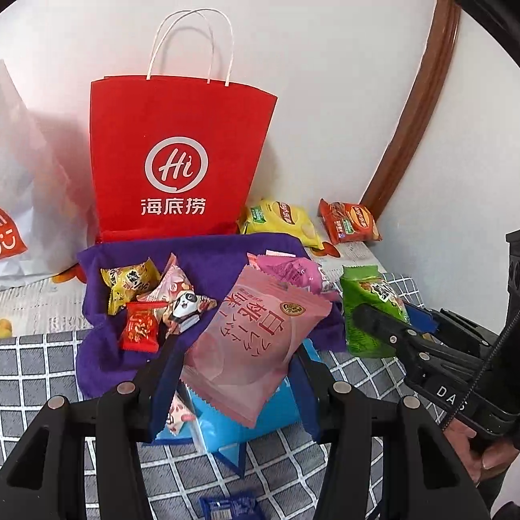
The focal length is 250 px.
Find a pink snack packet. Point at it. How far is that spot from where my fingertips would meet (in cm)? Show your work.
Where the fingertips would meet: at (232, 342), depth ≈ 13.1 cm
Pink snack packet: at (257, 344), depth ≈ 10.2 cm
Forward = object depth − fingertip depth = 10.2 − 13.1 = -2.9 cm
Right of the fingertips ≈ 1.1 cm
Down from the fingertips ≈ -0.6 cm
Straight-line distance = √(forward² + right² + down²) = √((-2.9)² + 1.1² + (-0.6)²) = 3.2 cm
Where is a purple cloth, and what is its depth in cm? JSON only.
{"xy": [209, 256], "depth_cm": 39.9}
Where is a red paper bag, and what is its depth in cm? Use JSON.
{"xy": [173, 160], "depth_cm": 28.6}
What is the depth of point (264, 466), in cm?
21.2
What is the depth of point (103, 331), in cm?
24.0
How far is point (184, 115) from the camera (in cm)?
24.1
